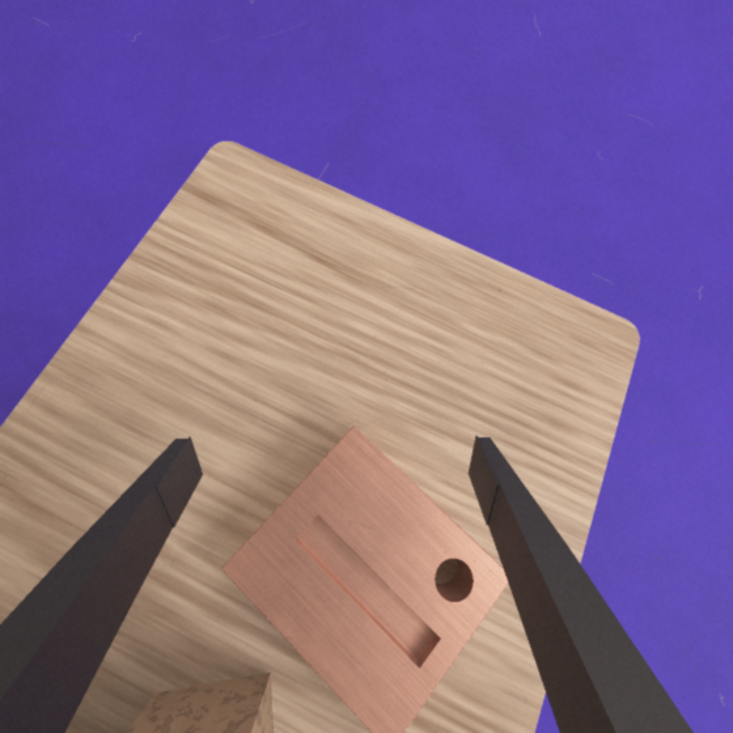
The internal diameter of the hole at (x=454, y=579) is 16 millimetres.
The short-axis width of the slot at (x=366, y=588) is 13 millimetres.
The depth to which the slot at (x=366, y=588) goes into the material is 5 millimetres.
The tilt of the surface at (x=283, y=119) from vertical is 90°.
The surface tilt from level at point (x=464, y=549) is 0°.
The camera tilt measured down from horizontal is 76°.
